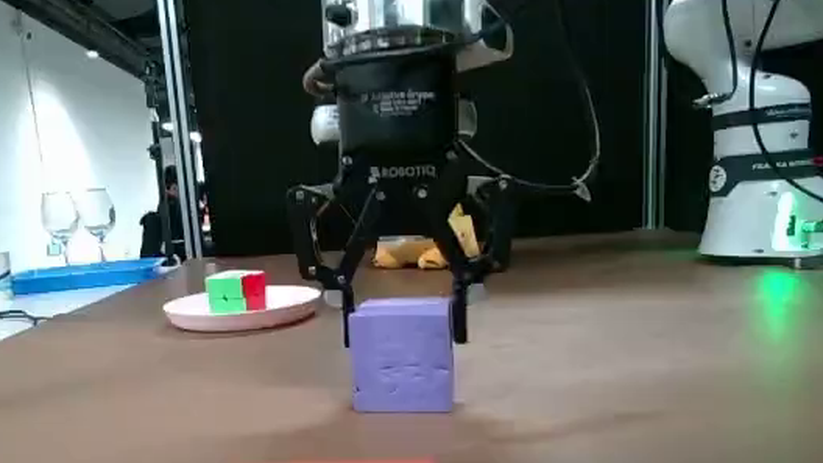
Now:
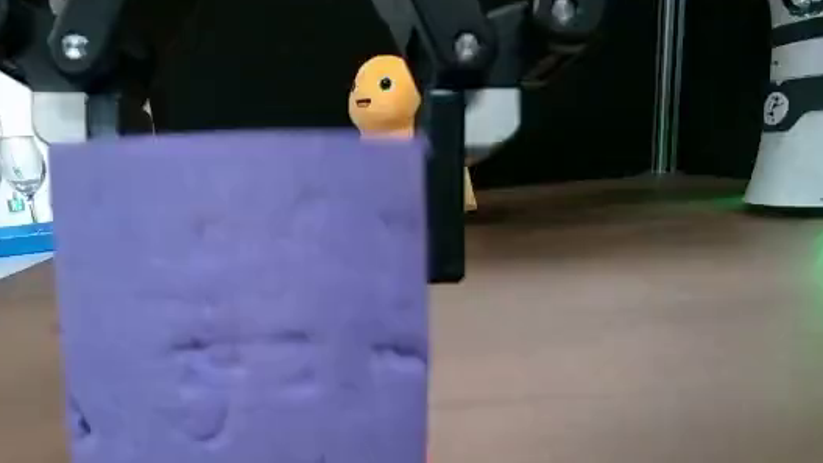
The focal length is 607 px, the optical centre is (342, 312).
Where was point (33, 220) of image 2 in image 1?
[102, 260]
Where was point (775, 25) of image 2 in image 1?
[715, 114]
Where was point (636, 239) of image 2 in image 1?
[603, 279]
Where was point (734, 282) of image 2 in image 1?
[660, 306]
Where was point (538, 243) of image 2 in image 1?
[526, 282]
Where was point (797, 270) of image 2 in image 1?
[709, 299]
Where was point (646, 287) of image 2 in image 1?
[594, 309]
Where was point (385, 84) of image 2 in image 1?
hidden
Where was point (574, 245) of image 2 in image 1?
[553, 283]
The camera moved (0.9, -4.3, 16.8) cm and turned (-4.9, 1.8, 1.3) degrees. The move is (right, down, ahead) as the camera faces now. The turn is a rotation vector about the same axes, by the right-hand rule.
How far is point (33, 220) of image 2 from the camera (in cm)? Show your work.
In image 1: (102, 260)
Lens distortion: small
With the camera's turn undone = (102, 260) rotated by (4.9, -1.8, -1.3) degrees = (75, 212)
Parallax in x = 75 - 33 = 42 px
Pixels from centre = 75 - 342 = -267 px
Depth = (focal length × move right - pixels from centre × move ahead) / parallax = (607 × 0.9 - (-267) × 16.8) / 42 = (546.3 - (-4485.6)) / 42 = 5031.9 / 42 = 119.8 cm
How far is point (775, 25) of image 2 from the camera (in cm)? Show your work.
In image 1: (715, 114)
Lens distortion: small
With the camera's turn undone = (715, 114) rotated by (4.9, -1.8, -1.3) degrees = (696, 51)
Parallax in x = 696 - 775 = -79 px
Pixels from centre = 696 - 342 = 354 px
Depth = (focal length × move right - pixels from centre × move ahead) / parallax = (607 × 0.9 - 354 × 16.8) / (-79) = (546.3 - 5947.2) / (-79) = -5400.9 / (-79) = 68.4 cm
